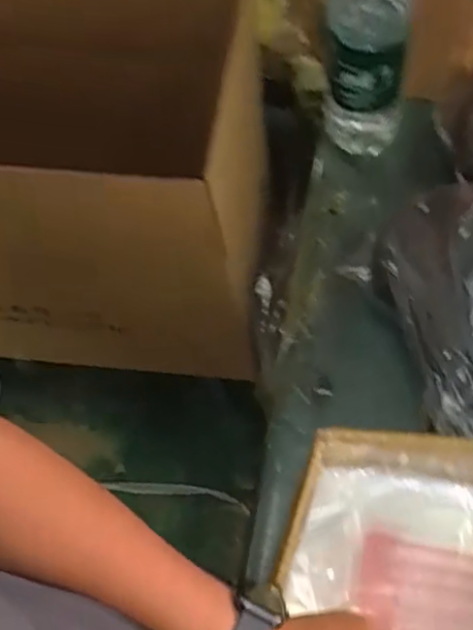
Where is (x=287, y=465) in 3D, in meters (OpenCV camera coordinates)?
(0.063, 0.188, 0.804)

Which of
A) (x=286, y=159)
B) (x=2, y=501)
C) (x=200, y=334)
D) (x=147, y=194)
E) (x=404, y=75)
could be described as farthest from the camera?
(x=286, y=159)

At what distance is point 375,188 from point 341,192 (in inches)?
2.88

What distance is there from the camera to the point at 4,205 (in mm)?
881

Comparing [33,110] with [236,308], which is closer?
[236,308]

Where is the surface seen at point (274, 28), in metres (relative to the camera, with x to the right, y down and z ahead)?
(0.053, -0.352, 0.908)

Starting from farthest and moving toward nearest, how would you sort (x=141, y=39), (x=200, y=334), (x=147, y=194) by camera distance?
(x=200, y=334) → (x=141, y=39) → (x=147, y=194)

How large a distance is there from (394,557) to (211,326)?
18.30 inches

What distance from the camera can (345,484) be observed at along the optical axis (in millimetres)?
682

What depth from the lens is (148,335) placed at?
3.463 feet

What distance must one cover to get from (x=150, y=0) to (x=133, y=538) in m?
0.631

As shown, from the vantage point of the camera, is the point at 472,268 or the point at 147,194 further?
the point at 147,194

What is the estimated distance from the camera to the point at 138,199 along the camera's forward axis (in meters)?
0.760

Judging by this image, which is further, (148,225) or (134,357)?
(134,357)

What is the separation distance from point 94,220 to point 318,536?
17.73 inches

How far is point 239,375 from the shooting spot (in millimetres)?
1133

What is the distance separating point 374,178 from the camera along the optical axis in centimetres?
94.5

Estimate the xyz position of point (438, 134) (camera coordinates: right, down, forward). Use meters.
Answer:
(0.274, -0.239, 0.917)

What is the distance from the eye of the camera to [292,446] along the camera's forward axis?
807 millimetres

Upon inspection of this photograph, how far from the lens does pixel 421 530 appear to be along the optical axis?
2.136 ft

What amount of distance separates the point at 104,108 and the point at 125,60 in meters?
0.204

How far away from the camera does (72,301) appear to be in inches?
39.73

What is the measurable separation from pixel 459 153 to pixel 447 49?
0.374 feet
